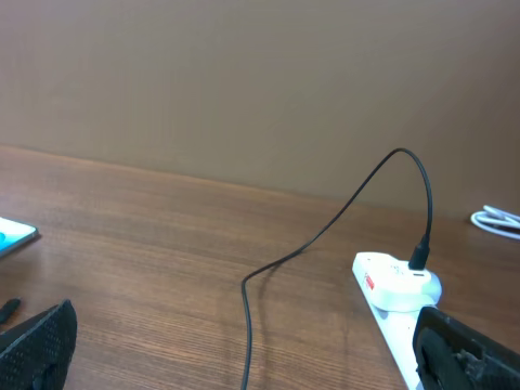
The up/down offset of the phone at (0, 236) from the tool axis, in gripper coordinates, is 14.1 cm down.
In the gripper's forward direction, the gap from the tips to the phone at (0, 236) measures 27.2 cm.
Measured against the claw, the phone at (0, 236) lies left.
